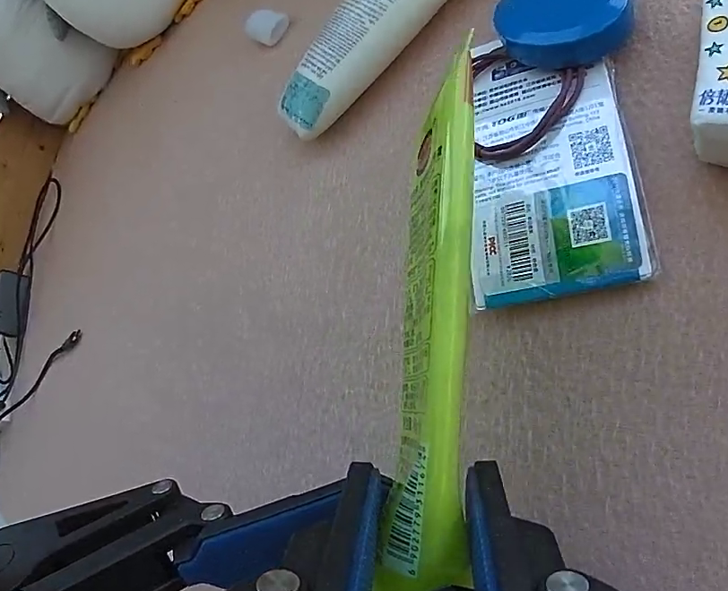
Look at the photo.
> Tell me the distance from the viewpoint to pixel (470, 420). Report lengths in centimetres. Answer in JSON.
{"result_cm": 16.8}
> How long would a straight line from pixel (631, 340) to pixel (103, 490) be in centimetres? Answer in JSON.
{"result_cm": 32.2}
> Estimate how far from the lens pixel (631, 340) is. Report lengths in centimetres. Answer in JSON.
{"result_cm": 14.2}
